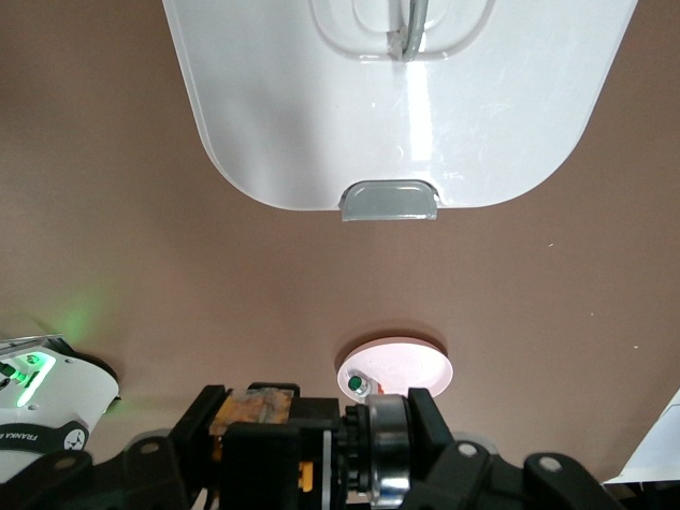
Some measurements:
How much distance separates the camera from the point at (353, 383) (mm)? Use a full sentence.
Measured from the camera, the point at (353, 383) is 669 millimetres away.
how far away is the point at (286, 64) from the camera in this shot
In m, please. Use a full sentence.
The estimated depth of the point at (286, 64) from the camera is 0.221 metres.
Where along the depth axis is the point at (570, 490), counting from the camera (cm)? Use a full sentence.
The camera is separated from the point at (570, 490) by 9.3 centimetres.
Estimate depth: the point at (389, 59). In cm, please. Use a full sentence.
The point at (389, 59) is at a depth of 22.0 centimetres.
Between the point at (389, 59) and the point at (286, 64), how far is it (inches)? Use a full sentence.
The point at (389, 59) lies at a distance from the point at (286, 64) of about 2.2 inches.
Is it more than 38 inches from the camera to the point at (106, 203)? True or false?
False.
